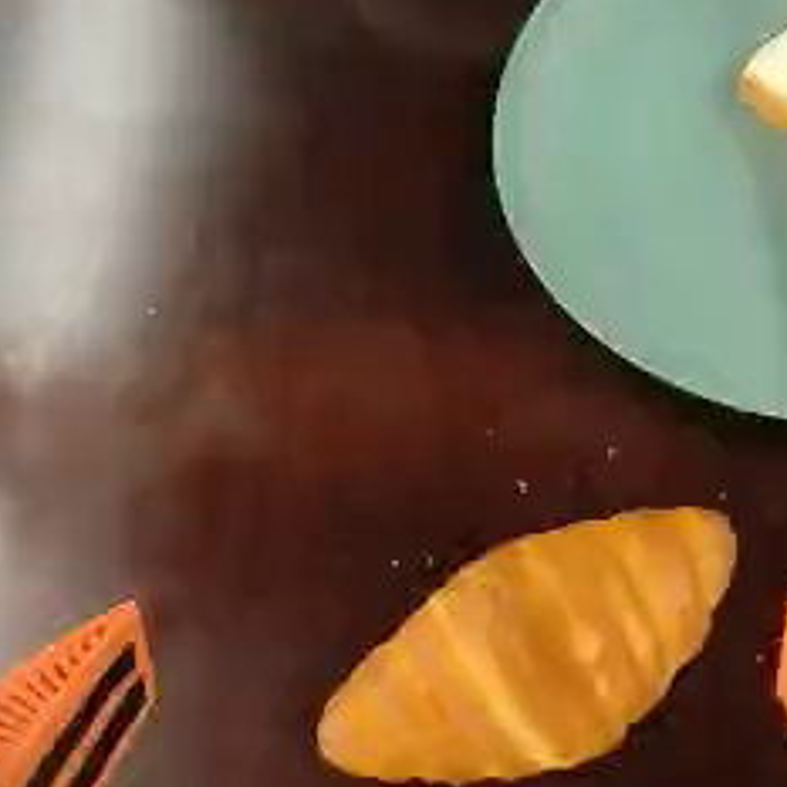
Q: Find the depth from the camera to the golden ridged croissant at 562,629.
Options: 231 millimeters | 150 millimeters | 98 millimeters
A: 231 millimeters
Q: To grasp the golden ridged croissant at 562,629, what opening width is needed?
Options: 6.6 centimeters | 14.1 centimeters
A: 6.6 centimeters
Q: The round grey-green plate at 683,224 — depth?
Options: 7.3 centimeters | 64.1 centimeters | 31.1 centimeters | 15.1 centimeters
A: 31.1 centimeters
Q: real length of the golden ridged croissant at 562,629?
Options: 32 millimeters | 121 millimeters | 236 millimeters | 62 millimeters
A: 121 millimeters
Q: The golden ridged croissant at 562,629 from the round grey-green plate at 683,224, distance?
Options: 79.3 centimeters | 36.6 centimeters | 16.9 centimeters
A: 16.9 centimeters
